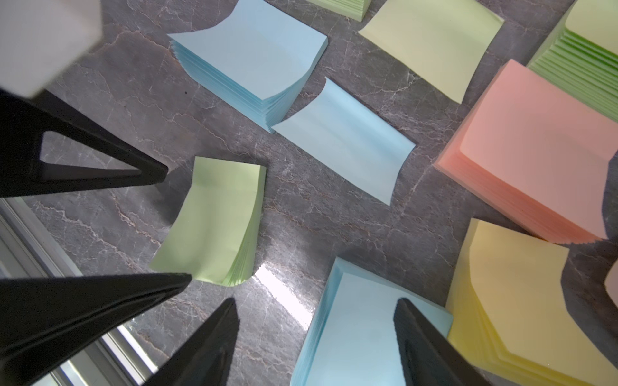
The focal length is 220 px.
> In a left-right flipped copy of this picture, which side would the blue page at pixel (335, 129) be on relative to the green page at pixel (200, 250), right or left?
left
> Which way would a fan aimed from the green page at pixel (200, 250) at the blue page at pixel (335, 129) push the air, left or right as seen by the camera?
right
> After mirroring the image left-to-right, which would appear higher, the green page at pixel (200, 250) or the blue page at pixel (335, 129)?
the blue page
